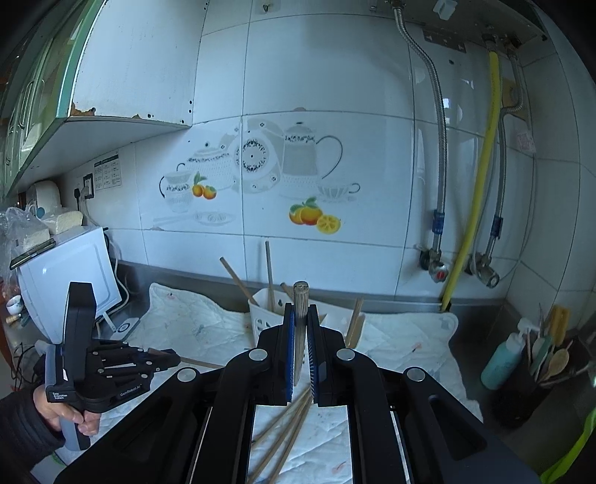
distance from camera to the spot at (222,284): 50.2 centimeters
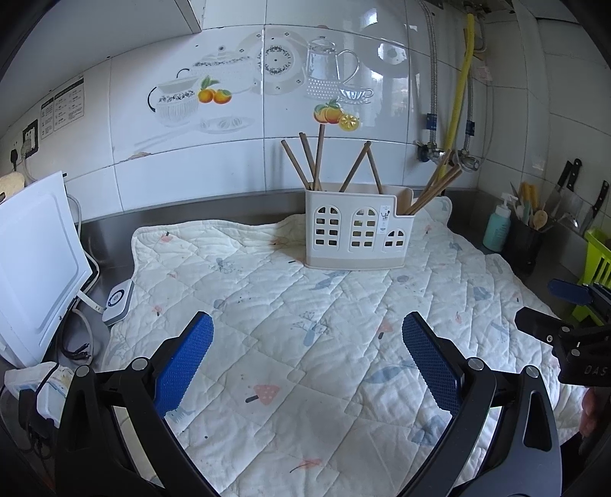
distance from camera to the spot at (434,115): 42.5 centimeters
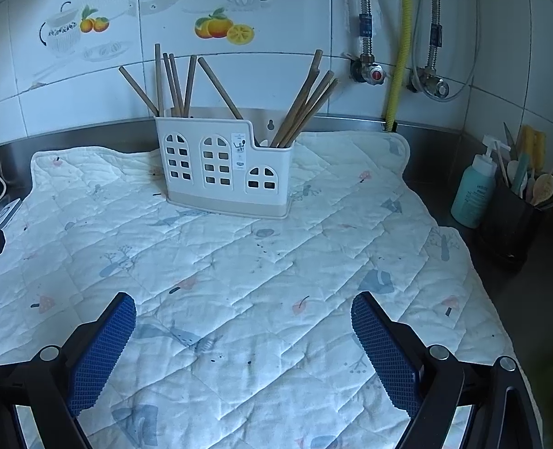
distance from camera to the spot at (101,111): 43.7 centimeters
